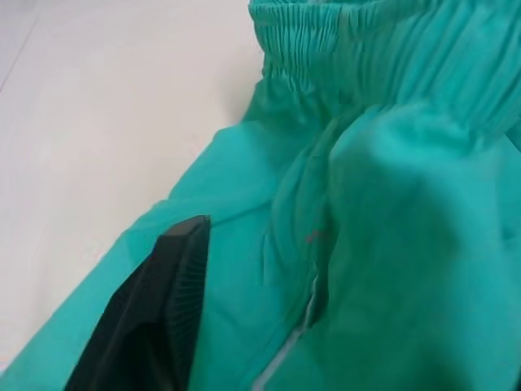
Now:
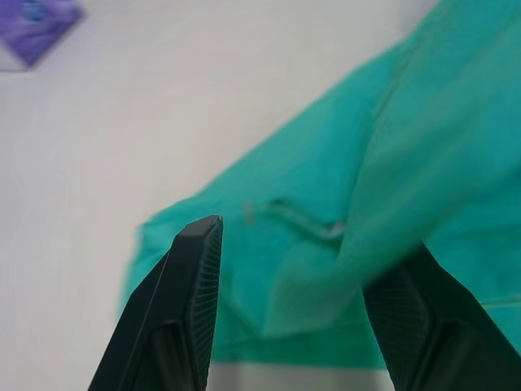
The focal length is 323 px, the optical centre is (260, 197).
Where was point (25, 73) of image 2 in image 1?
out of view
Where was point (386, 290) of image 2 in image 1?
on the gripper
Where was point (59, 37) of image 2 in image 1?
out of view
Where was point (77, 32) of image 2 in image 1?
out of view
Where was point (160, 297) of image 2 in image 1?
on the gripper
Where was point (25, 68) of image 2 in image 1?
out of view
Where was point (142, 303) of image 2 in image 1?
on the gripper
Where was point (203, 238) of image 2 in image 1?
on the gripper
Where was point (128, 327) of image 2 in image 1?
on the gripper
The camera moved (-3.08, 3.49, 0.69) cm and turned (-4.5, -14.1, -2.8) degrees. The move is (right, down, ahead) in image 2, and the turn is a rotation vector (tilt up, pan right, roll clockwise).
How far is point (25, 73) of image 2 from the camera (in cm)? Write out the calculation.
Same point in image 1: out of view, so can't triangulate
Depth by eye ~ 35.8 cm
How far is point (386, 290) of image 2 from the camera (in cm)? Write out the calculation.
Same point in image 1: it moves with the camera, so can't triangulate
Depth by eye ~ 7.4 cm
